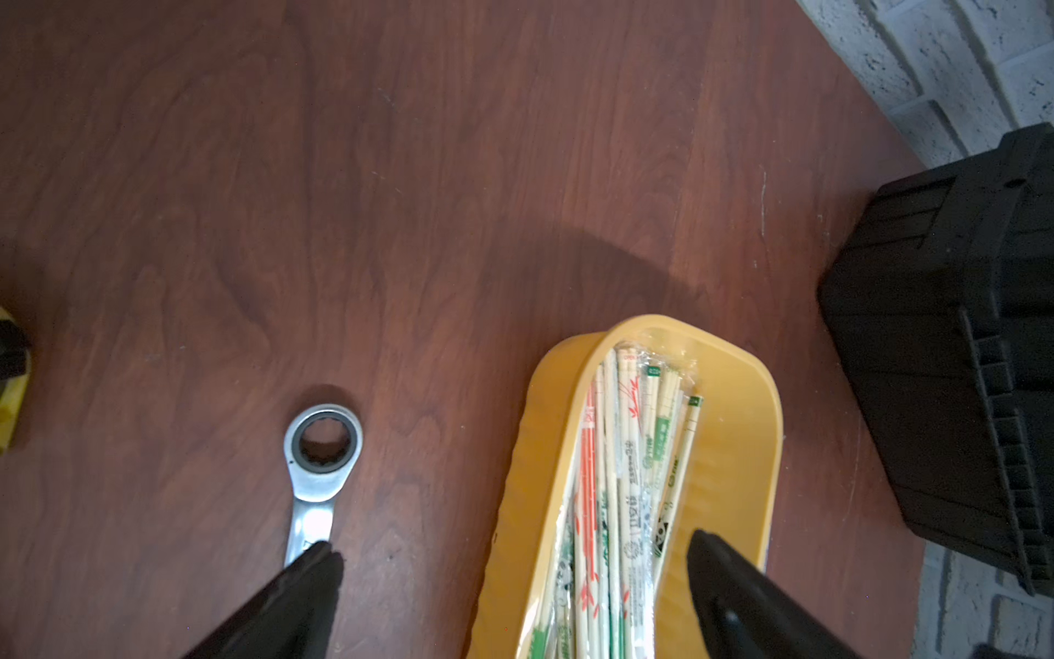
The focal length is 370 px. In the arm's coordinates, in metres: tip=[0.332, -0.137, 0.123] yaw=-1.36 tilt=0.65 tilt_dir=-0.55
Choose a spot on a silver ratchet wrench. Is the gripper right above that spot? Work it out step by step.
Silver ratchet wrench: pixel (316, 479)
Going straight down, the gripper lands at: (423, 435)
Offset right in the picture ≈ -0.049 m
Offset up in the picture ≈ -0.009 m
Picture right, in the arm's axes = (cos(yaw), sin(yaw)) = (cos(-1.36), sin(-1.36)) = (0.209, -0.978)
Picture up, in the arm's axes = (-sin(yaw), cos(yaw)) = (0.978, 0.209)
Move = offset right × picture right + offset up × picture up = -0.049 × (0.209, -0.978) + (-0.009) × (0.978, 0.209) = (-0.019, 0.046) m
Goal = tip + move = (0.332, -0.137) + (-0.019, 0.046) = (0.313, -0.091) m
Length of the move = √((-0.019)² + 0.046²) = 0.050 m
Lined up (within 0.02 m)? 0.050 ≥ 0.02, so no
